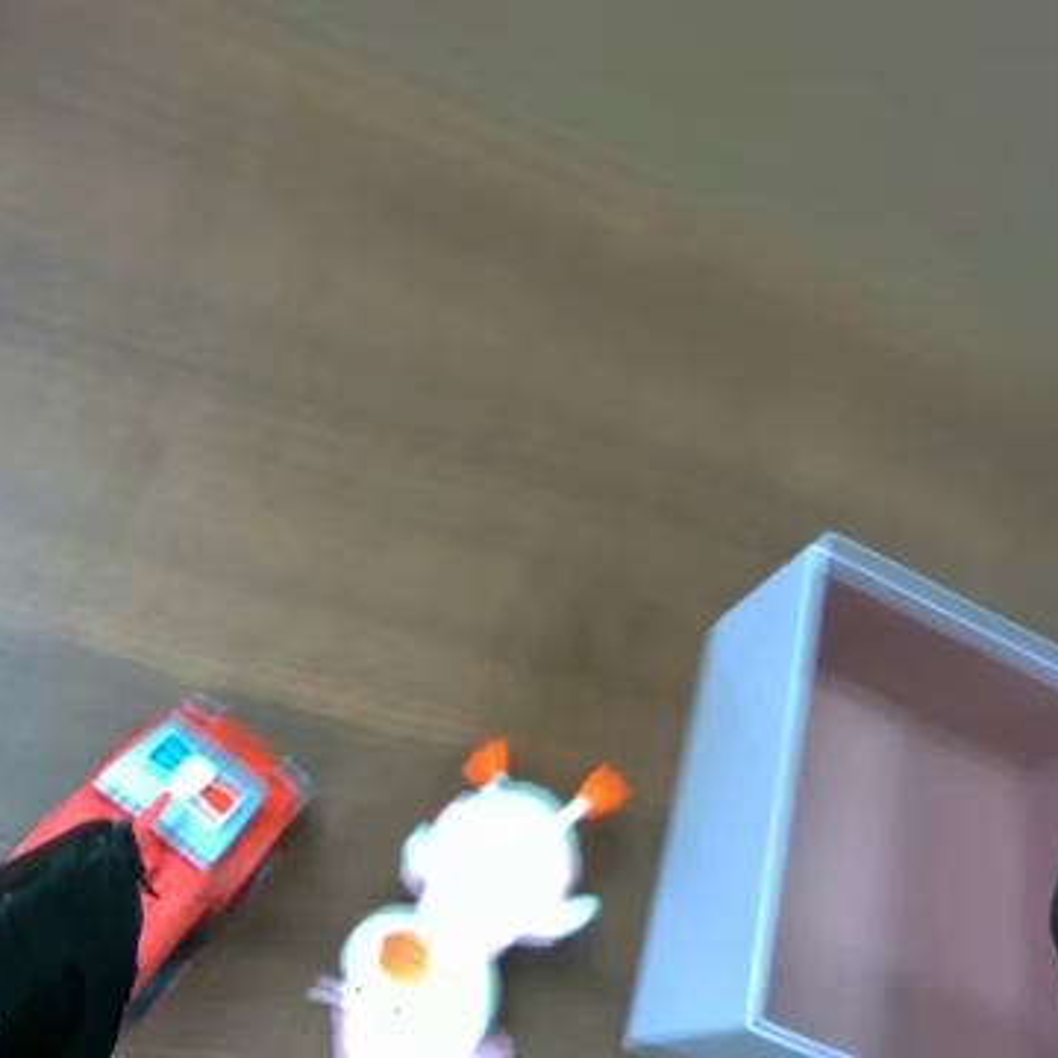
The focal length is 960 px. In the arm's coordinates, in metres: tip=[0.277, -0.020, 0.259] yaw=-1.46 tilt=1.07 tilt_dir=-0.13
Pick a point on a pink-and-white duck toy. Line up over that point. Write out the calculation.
Pink-and-white duck toy: at (489, 862)
Spot straight below the gripper: (271, 1045)
Offset right in the picture ≈ 0.056 m
Offset up in the picture ≈ 0.054 m
Picture right, in the arm's axes = (cos(yaw), sin(yaw)) = (cos(-1.46), sin(-1.46)) = (0.111, -0.994)
Picture up, in the arm's axes = (-sin(yaw), cos(yaw)) = (0.994, 0.111)
Move = offset right × picture right + offset up × picture up = 0.056 × (0.111, -0.994) + 0.054 × (0.994, 0.111) = (0.060, -0.050) m
New position = tip + move = (0.277, -0.020) + (0.060, -0.050) = (0.337, -0.070) m
Length of the move = √(0.060² + (-0.050)²) = 0.078 m
Lined up already (within 0.02 m)? 0.078 ≥ 0.02, so no
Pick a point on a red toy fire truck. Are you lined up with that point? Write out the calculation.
Red toy fire truck: at (207, 792)
Spot straight below the gripper: (271, 1045)
Offset right in the picture ≈ -0.037 m
Offset up in the picture ≈ 0.058 m
Picture right, in the arm's axes = (cos(yaw), sin(yaw)) = (cos(-1.46), sin(-1.46)) = (0.111, -0.994)
Picture up, in the arm's axes = (-sin(yaw), cos(yaw)) = (0.994, 0.111)
Move = offset right × picture right + offset up × picture up = -0.037 × (0.111, -0.994) + 0.058 × (0.994, 0.111) = (0.054, 0.043) m
New position = tip + move = (0.277, -0.020) + (0.054, 0.043) = (0.331, 0.023) m
Length of the move = √(0.054² + 0.043²) = 0.069 m
Lined up (within 0.02 m)? 0.069 ≥ 0.02, so no
